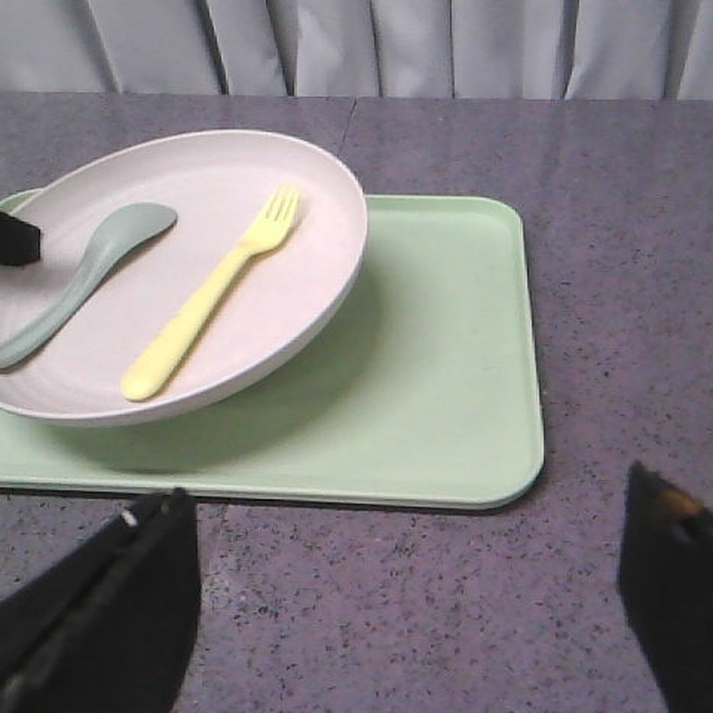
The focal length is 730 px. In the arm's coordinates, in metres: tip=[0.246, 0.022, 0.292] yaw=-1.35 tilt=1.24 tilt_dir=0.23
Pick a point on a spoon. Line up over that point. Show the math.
Spoon: at (132, 223)
Where the gripper would land: below the picture
Error right in the picture ≈ -0.175 m
Error up in the picture ≈ 0.343 m
Picture right, in the arm's axes = (cos(yaw), sin(yaw)) = (cos(-1.35), sin(-1.35)) = (0.219, -0.976)
Picture up, in the arm's axes = (-sin(yaw), cos(yaw)) = (0.976, 0.219)
Move = error right × picture right + error up × picture up = -0.175 × (0.219, -0.976) + 0.343 × (0.976, 0.219) = (0.296, 0.246) m
Target = tip + move = (0.246, 0.022) + (0.296, 0.246) = (0.542, 0.268) m
Length of the move = √(0.296² + 0.246²) = 0.385 m
Lined up before moving (within 0.02 m)? 0.385 ≥ 0.02, so no
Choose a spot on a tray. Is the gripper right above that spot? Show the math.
Tray: at (410, 404)
Where the gripper would land: below the picture
Error right in the picture ≈ -0.002 m
Error up in the picture ≈ 0.205 m
Picture right, in the arm's axes = (cos(yaw), sin(yaw)) = (cos(-1.35), sin(-1.35)) = (0.219, -0.976)
Picture up, in the arm's axes = (-sin(yaw), cos(yaw)) = (0.976, 0.219)
Move = error right × picture right + error up × picture up = -0.002 × (0.219, -0.976) + 0.205 × (0.976, 0.219) = (0.200, 0.047) m
Target = tip + move = (0.246, 0.022) + (0.200, 0.047) = (0.446, 0.069) m
Length of the move = √(0.200² + 0.047²) = 0.205 m
Lined up (within 0.02 m)? 0.205 ≥ 0.02, so no
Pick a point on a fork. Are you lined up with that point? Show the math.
Fork: at (162, 357)
Where the gripper would land: below the picture
Error right in the picture ≈ -0.134 m
Error up in the picture ≈ 0.229 m
Picture right, in the arm's axes = (cos(yaw), sin(yaw)) = (cos(-1.35), sin(-1.35)) = (0.219, -0.976)
Picture up, in the arm's axes = (-sin(yaw), cos(yaw)) = (0.976, 0.219)
Move = error right × picture right + error up × picture up = -0.134 × (0.219, -0.976) + 0.229 × (0.976, 0.219) = (0.194, 0.181) m
Target = tip + move = (0.246, 0.022) + (0.194, 0.181) = (0.440, 0.203) m
Length of the move = √(0.194² + 0.181²) = 0.265 m
Lined up (within 0.02 m)? 0.265 ≥ 0.02, so no
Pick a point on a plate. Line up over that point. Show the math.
Plate: at (214, 177)
Where the gripper would land: below the picture
Error right in the picture ≈ -0.126 m
Error up in the picture ≈ 0.377 m
Picture right, in the arm's axes = (cos(yaw), sin(yaw)) = (cos(-1.35), sin(-1.35)) = (0.219, -0.976)
Picture up, in the arm's axes = (-sin(yaw), cos(yaw)) = (0.976, 0.219)
Move = error right × picture right + error up × picture up = -0.126 × (0.219, -0.976) + 0.377 × (0.976, 0.219) = (0.340, 0.206) m
Target = tip + move = (0.246, 0.022) + (0.340, 0.206) = (0.586, 0.228) m
Length of the move = √(0.340² + 0.206²) = 0.398 m
Lined up before moving (within 0.02 m)? 0.398 ≥ 0.02, so no
